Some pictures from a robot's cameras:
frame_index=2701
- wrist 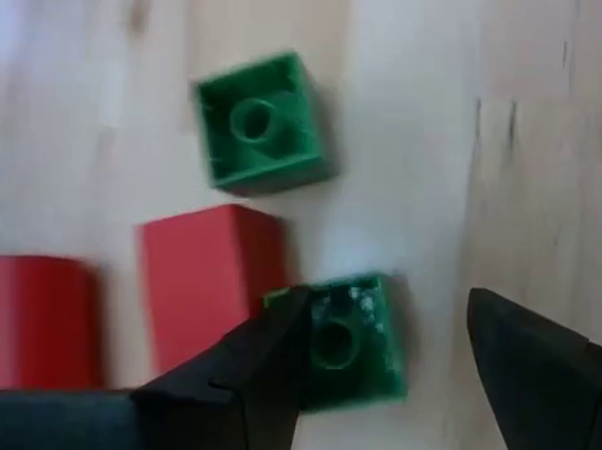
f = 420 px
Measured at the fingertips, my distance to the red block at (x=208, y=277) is 4.8cm.
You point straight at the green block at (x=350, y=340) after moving 1.1cm to the left and 0.7cm down.
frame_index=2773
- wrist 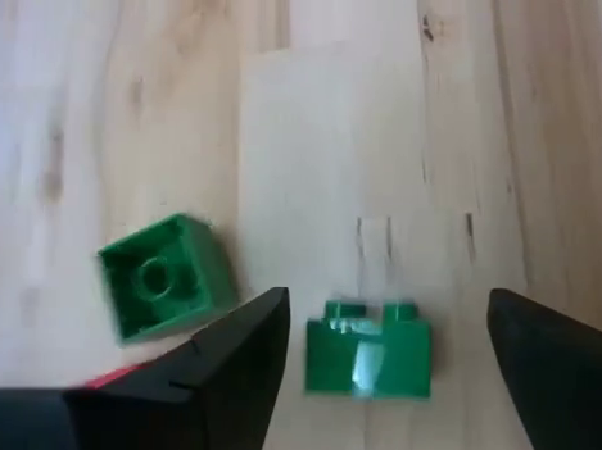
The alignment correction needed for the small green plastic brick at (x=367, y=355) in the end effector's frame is 0.7cm to the left and 1.2cm down.
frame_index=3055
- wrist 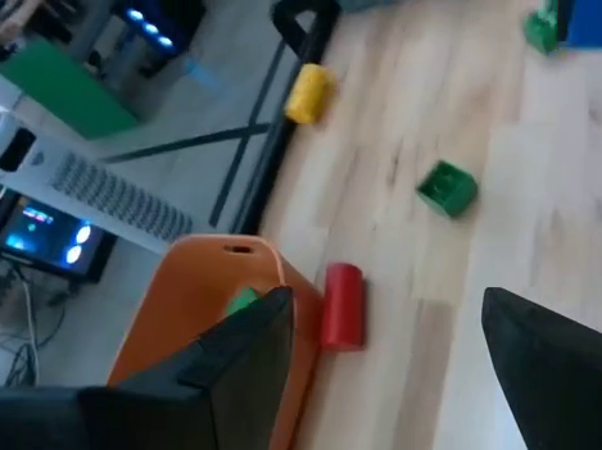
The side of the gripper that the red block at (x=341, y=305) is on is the left.
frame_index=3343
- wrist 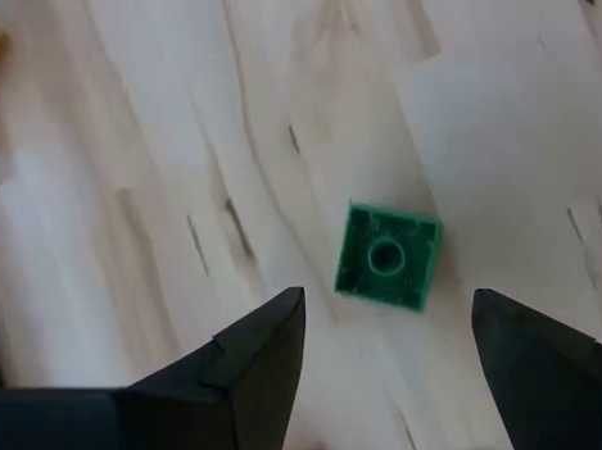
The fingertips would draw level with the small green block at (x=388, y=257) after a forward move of 3.6cm.
